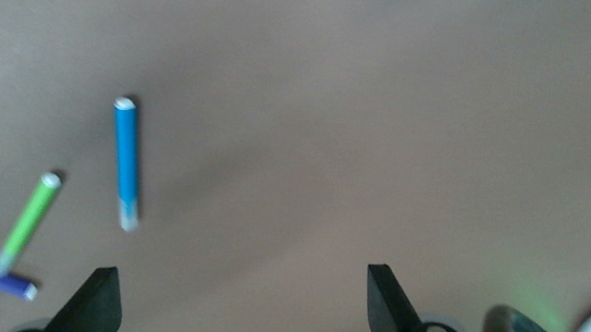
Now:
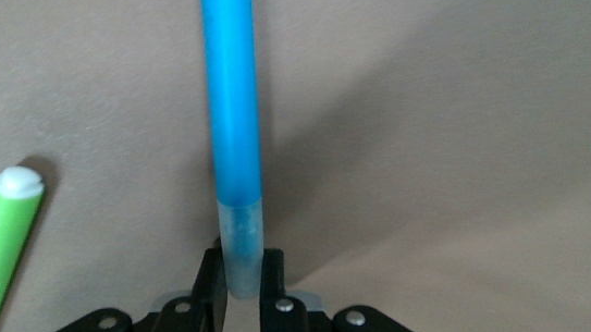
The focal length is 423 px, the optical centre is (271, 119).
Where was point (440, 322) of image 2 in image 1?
[216, 244]
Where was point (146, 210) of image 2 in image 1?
[100, 191]
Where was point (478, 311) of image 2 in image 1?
[231, 242]
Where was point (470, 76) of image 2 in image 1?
[229, 159]
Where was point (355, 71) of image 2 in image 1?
[185, 152]
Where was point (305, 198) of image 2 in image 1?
[163, 194]
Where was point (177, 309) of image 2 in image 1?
on the gripper
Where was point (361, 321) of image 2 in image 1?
on the gripper
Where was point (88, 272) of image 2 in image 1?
[75, 210]
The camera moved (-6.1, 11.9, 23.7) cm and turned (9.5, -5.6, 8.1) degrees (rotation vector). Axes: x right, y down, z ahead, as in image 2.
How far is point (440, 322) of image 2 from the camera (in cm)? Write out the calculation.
Same point in image 1: (216, 244)
Lens distortion: small
With the camera's turn undone = (216, 244) rotated by (-9.5, 5.6, -8.1) degrees = (280, 328)
Shift in x = 280 − 440 = -160 px
Pixels from centre = 280 − 271 = 9 px
Depth = (focal length × move right − pixels from centre × move ahead) / shift = (423 × (-6.1) − 9 × 23.7) / (-160) = (-2580.3 − 213.3) / (-160) = -2793.6 / (-160) = 17.5 cm
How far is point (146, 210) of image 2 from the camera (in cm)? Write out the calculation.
Same point in image 1: (100, 191)
Lens distortion: small
With the camera's turn undone = (100, 191) rotated by (-9.5, 5.6, -8.1) degrees = (156, 283)
Shift in y = 283 − 210 = 73 px
Pixels from centre = 283 − 119 = 164 px
Depth = (focal length × move down − pixels from centre × move ahead) / shift = (423 × 11.9 − 164 × 23.7) / 73 = (5033.7 − 3886.8) / 73 = 1146.9 / 73 = 15.7 cm
